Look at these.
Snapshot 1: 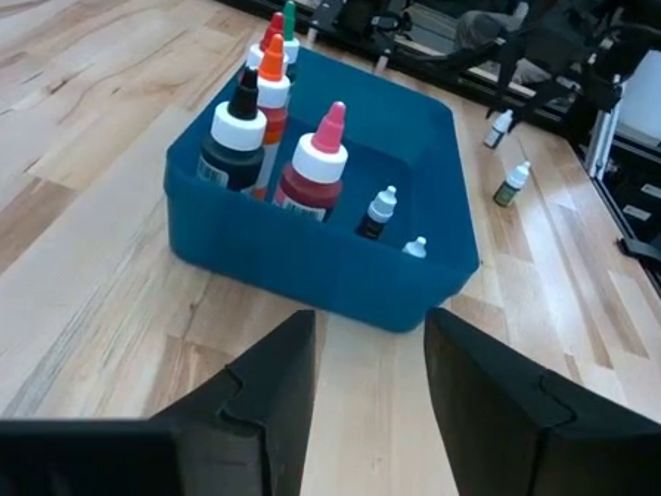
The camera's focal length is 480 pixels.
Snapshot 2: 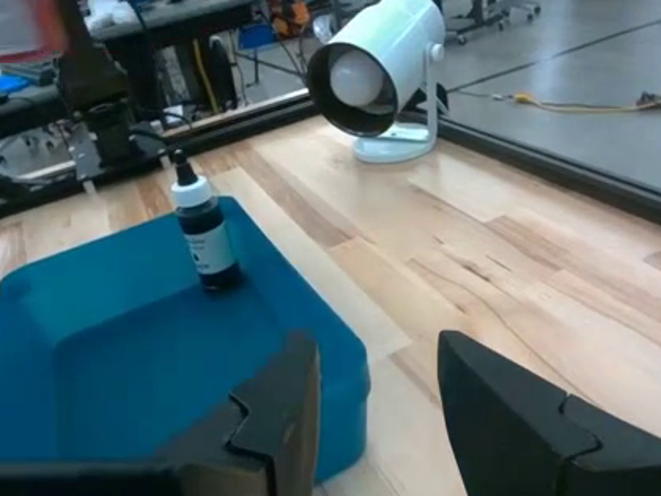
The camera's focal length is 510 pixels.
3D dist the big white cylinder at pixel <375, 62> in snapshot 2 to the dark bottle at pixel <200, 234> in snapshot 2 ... 27.1 cm.
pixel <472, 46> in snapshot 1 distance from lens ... 68.6 cm.
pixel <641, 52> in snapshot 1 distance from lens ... 65.1 cm.
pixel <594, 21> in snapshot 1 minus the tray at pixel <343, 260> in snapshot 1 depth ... 20.8 cm.
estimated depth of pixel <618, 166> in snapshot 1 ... 75.5 cm.
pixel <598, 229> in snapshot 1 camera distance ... 53.2 cm.
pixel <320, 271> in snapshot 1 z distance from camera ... 28.3 cm.
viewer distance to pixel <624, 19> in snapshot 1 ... 48.8 cm.
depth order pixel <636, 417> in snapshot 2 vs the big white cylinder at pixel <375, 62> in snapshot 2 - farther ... The big white cylinder at pixel <375, 62> in snapshot 2.
